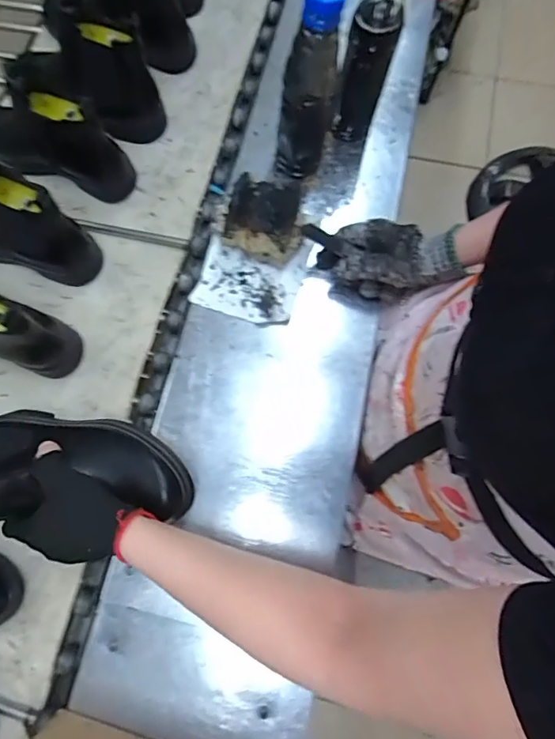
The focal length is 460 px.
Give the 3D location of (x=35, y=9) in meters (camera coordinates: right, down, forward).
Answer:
(-0.418, -0.622, 0.750)

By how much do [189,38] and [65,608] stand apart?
2.555 feet

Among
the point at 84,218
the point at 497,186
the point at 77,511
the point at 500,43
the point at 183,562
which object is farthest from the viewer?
the point at 500,43

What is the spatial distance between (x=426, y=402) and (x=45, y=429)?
1.215 ft

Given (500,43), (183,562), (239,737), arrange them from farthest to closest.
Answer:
(500,43), (239,737), (183,562)

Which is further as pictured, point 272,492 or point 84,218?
point 84,218

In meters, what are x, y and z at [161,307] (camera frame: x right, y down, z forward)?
(-0.155, -0.083, 0.597)

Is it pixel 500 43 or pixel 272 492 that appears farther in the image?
pixel 500 43

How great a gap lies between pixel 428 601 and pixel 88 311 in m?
0.507

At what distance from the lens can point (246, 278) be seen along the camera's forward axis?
58.3cm

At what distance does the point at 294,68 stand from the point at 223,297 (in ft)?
0.861

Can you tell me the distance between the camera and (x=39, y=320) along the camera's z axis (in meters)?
0.518

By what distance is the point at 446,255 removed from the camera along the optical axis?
52.0 cm

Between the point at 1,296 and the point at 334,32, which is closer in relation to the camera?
the point at 334,32

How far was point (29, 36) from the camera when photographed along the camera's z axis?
749 mm

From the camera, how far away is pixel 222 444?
20.89 inches

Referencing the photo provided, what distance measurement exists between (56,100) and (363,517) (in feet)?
1.970

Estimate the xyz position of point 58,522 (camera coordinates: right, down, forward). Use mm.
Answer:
(-196, 136, 398)

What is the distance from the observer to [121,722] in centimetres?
44.0

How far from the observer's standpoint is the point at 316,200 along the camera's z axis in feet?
2.039

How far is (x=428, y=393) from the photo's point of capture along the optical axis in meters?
0.426

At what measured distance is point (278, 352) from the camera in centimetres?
56.8

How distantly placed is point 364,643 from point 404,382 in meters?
0.249
